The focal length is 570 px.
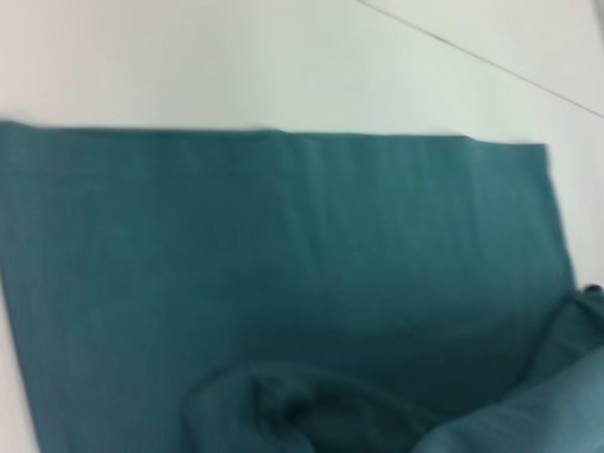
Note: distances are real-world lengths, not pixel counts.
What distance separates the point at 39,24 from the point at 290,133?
0.489 ft

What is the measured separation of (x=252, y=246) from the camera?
31.4 centimetres

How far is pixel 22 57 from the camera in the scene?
0.846 ft

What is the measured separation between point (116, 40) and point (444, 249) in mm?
270

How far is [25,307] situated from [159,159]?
9.7 cm

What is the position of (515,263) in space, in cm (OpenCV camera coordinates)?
(18.6, 2.8, 49.0)

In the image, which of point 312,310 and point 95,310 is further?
point 312,310

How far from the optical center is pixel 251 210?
321 millimetres

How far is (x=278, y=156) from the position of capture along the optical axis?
1.131 ft

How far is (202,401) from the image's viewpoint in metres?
0.268

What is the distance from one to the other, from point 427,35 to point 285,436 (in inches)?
14.54

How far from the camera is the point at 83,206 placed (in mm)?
257

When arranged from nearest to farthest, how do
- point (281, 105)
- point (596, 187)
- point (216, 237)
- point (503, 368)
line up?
point (216, 237) → point (281, 105) → point (503, 368) → point (596, 187)

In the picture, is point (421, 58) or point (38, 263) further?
point (421, 58)

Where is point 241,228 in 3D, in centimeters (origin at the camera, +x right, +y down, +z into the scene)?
(-3.0, -0.1, 31.2)

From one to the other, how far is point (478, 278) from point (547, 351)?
10.0 cm

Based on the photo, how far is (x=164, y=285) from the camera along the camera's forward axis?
274mm

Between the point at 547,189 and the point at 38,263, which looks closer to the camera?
the point at 38,263

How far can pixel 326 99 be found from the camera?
0.389 metres

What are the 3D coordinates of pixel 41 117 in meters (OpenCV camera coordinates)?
(-0.112, -0.050, 0.257)

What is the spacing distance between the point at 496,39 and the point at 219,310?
458mm

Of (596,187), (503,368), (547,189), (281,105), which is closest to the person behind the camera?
(281,105)

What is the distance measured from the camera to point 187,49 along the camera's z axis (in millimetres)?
321
